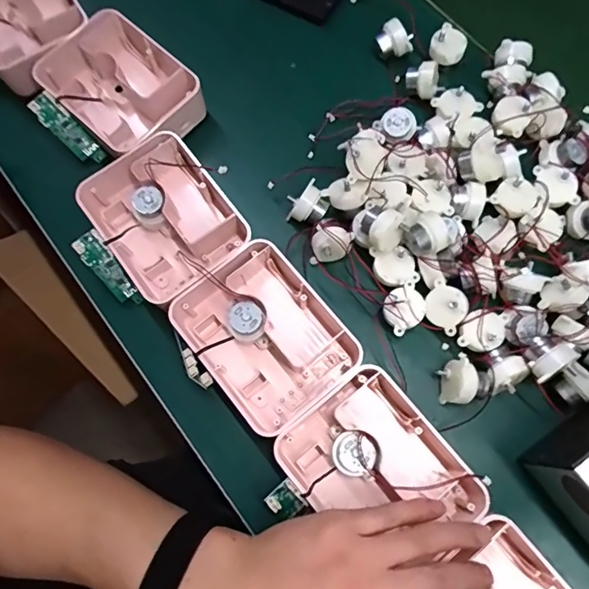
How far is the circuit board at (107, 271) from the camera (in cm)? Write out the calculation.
Edge pixels: (87, 232), (139, 303)
Actual size ≈ 7.3 cm
Apparent size = √((139 - 87)² + (303 - 232)²) = 88 px
Focal length ≈ 480 px
Distance from the camera = focal length · actual size / apparent size = 480 · 7.3 / 88 = 39.8 cm
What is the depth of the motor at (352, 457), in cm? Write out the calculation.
Edge pixels: (331, 454), (379, 454)
Actual size ≈ 3.5 cm
Apparent size = 379 - 331 = 48 px
Distance from the camera = focal length · actual size / apparent size = 480 · 3.5 / 48 = 35.0 cm
